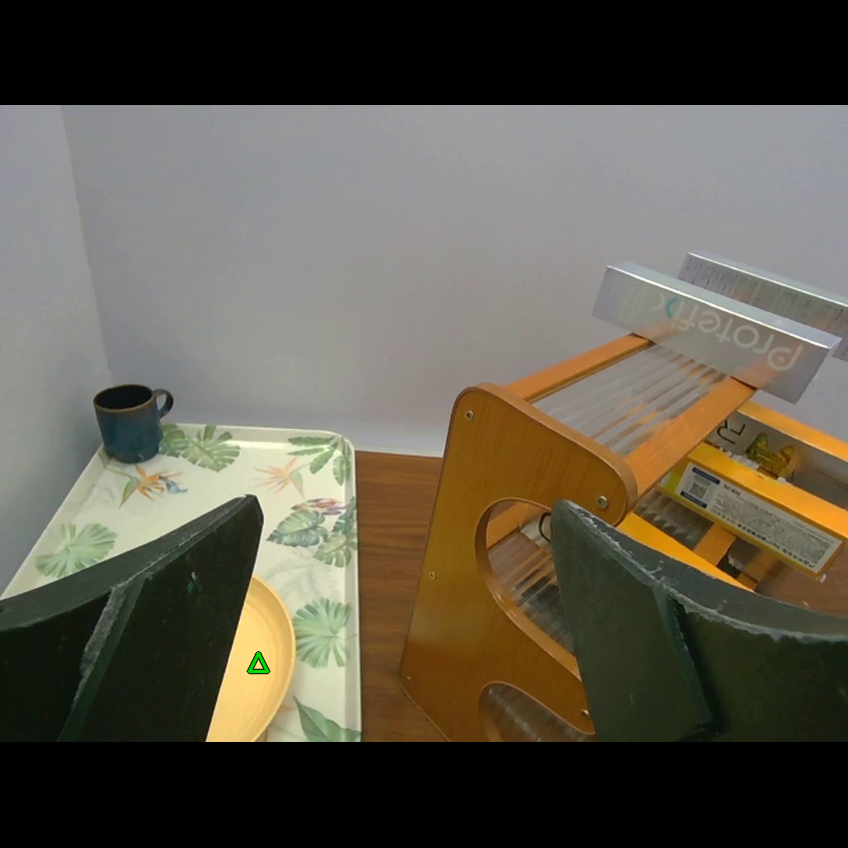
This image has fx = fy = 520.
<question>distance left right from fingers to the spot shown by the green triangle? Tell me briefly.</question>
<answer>13.8 centimetres left, more or less.</answer>
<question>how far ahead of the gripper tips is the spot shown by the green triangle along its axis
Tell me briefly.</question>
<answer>About 6.1 centimetres along the axis.</answer>
